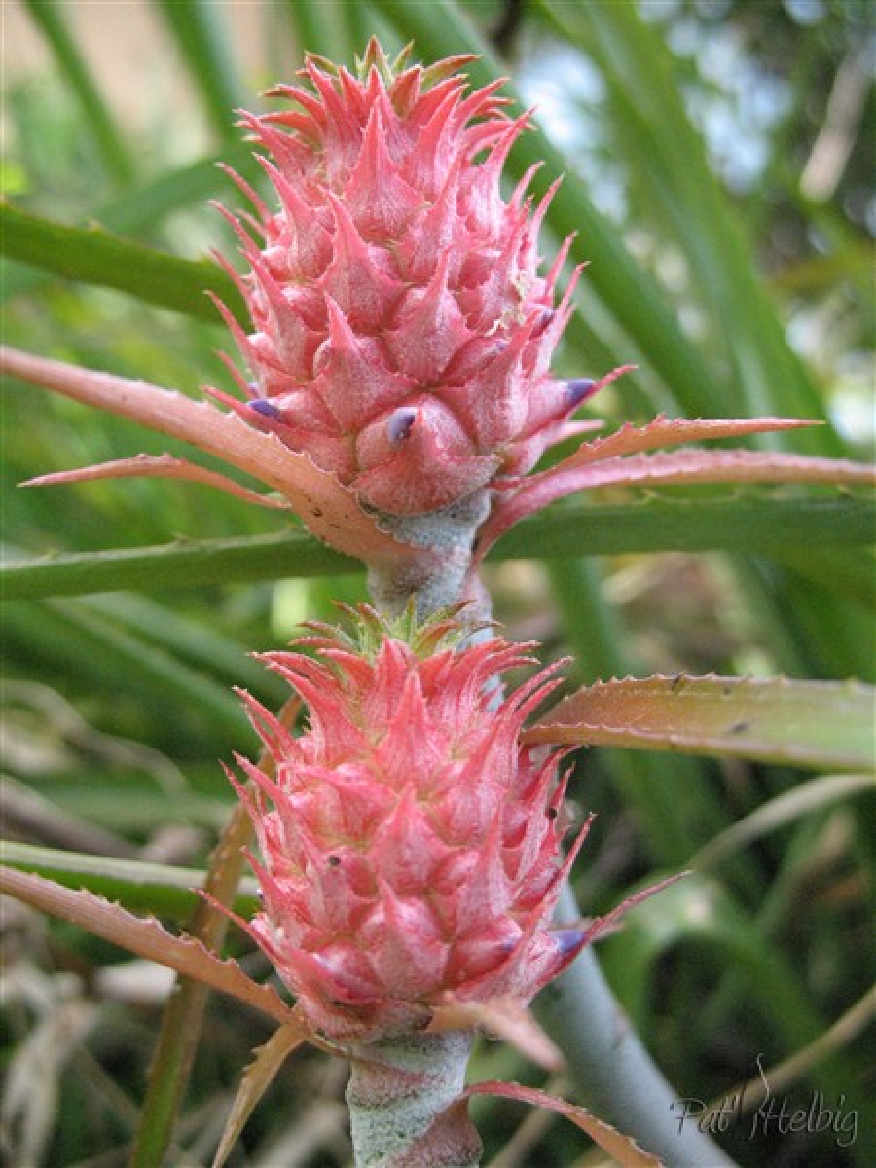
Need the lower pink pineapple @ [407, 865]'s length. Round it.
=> About 3 inches.
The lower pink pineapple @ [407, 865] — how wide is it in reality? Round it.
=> About 2 inches.
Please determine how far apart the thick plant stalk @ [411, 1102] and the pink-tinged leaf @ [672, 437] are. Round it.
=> About 5 inches.
